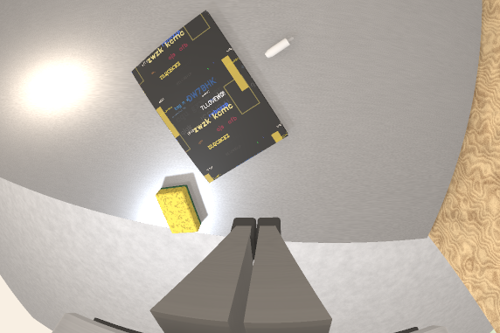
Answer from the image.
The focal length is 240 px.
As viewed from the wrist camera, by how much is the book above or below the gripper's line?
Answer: I'd say 3.1 cm up.
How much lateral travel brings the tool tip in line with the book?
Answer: Maybe 9.1 cm left.
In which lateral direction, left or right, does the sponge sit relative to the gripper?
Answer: I'm going with left.
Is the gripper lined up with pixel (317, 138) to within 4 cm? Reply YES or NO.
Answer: NO.
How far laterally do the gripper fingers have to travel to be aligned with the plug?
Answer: About 1.3 cm right, I think.
